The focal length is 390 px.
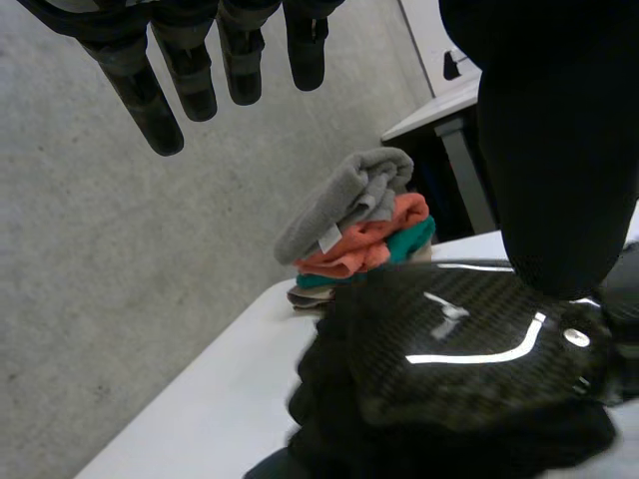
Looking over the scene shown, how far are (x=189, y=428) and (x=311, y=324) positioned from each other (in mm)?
234

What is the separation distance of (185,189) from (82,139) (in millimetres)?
209

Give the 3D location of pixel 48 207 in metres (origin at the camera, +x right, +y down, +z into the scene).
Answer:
(-0.424, -0.056, 0.605)

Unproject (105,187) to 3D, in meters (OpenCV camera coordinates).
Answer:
(-0.379, -0.098, 0.686)

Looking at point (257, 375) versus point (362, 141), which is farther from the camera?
point (362, 141)

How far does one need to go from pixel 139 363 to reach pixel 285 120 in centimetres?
78.9

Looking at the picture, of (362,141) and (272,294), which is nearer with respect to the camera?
(272,294)

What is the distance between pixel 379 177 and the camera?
1.856ft

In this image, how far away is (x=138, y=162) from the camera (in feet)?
2.456

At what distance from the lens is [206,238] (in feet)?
2.754

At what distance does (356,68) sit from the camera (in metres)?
1.672

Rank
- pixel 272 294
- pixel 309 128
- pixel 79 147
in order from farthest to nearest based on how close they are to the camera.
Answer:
pixel 309 128 > pixel 272 294 > pixel 79 147

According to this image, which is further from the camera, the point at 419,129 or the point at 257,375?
the point at 419,129

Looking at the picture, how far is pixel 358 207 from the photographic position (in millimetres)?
551

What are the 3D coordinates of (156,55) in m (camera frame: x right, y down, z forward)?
(-0.352, -0.403, 0.834)

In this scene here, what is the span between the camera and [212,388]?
1.993ft

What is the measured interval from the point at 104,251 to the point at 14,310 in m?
0.155

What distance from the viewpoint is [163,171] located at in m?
0.790

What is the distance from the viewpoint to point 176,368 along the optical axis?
0.720 m

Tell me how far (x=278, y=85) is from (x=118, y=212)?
2.240ft

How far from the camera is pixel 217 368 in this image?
2.189ft

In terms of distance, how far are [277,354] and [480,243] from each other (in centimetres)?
38.0

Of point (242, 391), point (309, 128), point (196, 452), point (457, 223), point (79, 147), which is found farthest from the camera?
point (457, 223)
